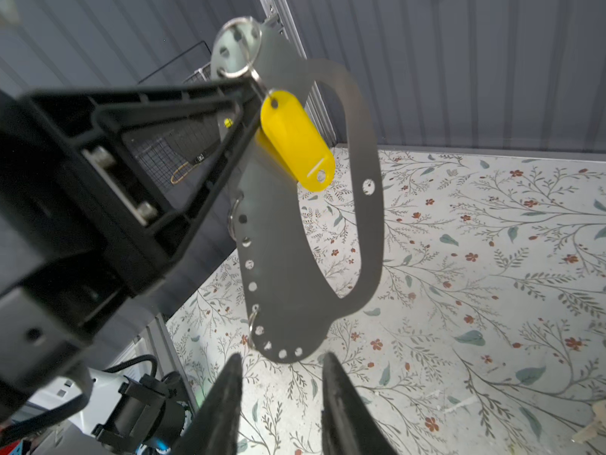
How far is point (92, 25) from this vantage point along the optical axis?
456mm

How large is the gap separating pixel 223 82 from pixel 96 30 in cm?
59.2

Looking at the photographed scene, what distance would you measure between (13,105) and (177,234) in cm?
5.5

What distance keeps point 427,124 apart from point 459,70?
0.430ft

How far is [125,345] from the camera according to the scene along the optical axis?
2.097ft

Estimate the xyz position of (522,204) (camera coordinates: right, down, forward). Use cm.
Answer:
(36.2, -3.6, 45.1)

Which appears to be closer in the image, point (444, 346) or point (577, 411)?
point (577, 411)

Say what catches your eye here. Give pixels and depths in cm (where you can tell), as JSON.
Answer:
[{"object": "yellow key", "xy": [295, 141], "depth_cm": 12.4}, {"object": "key ring", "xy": [261, 55]}]

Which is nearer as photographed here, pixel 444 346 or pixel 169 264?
pixel 169 264

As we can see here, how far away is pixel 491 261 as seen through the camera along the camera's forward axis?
411mm

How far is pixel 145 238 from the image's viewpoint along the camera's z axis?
8.0 cm

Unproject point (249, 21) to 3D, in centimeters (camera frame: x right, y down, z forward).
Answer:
(-2.4, -8.6, 11.1)

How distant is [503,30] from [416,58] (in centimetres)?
14.9

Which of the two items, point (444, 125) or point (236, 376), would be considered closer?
point (236, 376)

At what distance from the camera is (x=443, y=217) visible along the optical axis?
499 mm

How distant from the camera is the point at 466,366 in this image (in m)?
0.339

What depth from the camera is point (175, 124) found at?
10.7 cm

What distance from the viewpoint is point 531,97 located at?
0.481 m
